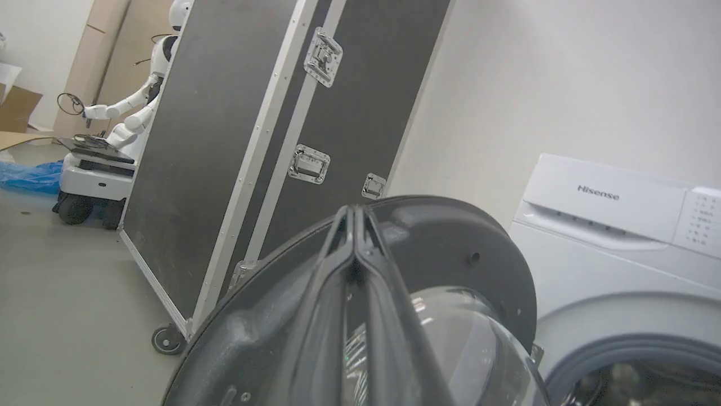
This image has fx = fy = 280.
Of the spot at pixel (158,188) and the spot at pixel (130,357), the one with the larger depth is the spot at pixel (158,188).
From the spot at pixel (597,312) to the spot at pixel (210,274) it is 82.8 centimeters.
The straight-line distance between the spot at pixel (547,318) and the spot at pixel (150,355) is 108.9 centimeters.
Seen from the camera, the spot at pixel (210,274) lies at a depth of 72.9 centimeters.
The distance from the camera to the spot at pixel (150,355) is 83.5 centimeters.
